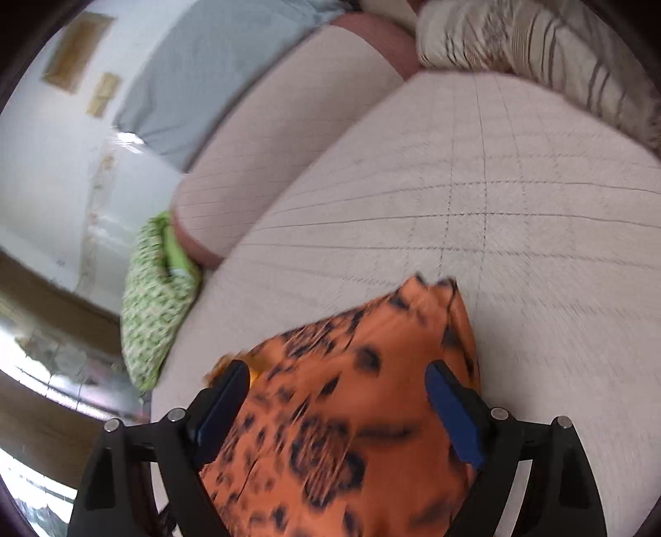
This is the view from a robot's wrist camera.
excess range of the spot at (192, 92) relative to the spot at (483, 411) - 347 mm.
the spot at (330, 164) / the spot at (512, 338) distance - 403 mm.
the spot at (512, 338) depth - 132 mm.
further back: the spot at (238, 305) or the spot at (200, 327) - The spot at (200, 327).
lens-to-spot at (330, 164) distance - 422 mm.
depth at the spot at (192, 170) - 520 mm.
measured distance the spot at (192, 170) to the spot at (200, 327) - 390 mm.
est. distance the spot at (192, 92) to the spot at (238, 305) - 545 mm.
